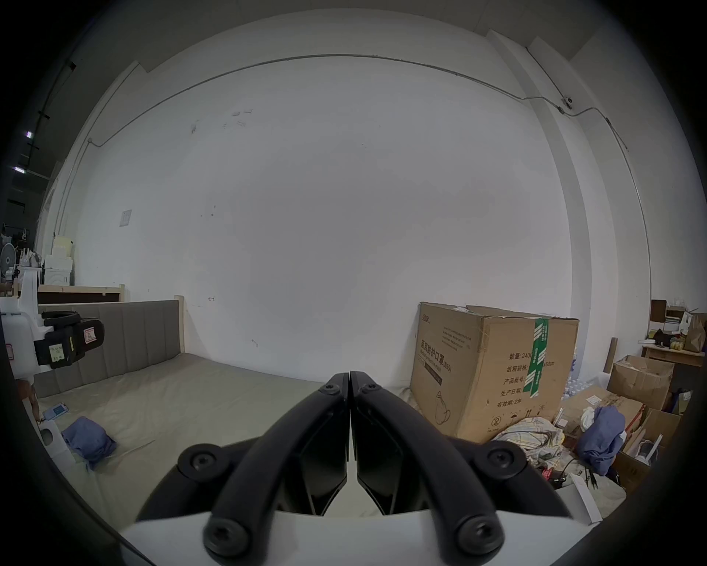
In three-dimensional space, how far apart are the spot at column 530, row 293 and the spot at column 323, row 148?
a: 97.2 centimetres b: 168.6 centimetres c: 56.1 centimetres d: 32.3 centimetres
b
In three-dimensional space, how far apart are the spot at column 534, row 299 and the spot at column 234, row 429?
a: 181.8 centimetres b: 298.0 centimetres
a
In three-dimensional space, how far apart are the spot at column 195, row 167 and the spot at column 491, row 256?
a: 219.2 centimetres b: 412.0 centimetres
a
depth of the spot at column 329, row 298
a: 53.6 centimetres b: 111.2 centimetres
b
Along the viewing direction, how far away is the spot at column 491, row 256?
a: 56.0 centimetres b: 220.7 centimetres c: 111.2 centimetres d: 28.2 centimetres
c
Estimate the camera's range to the spot at column 323, row 148.
a: 48.1 centimetres b: 73.9 centimetres c: 113.5 centimetres
c
I want to know how far the spot at column 234, row 429 is from the camera.
a: 31.3 centimetres b: 53.6 centimetres
b
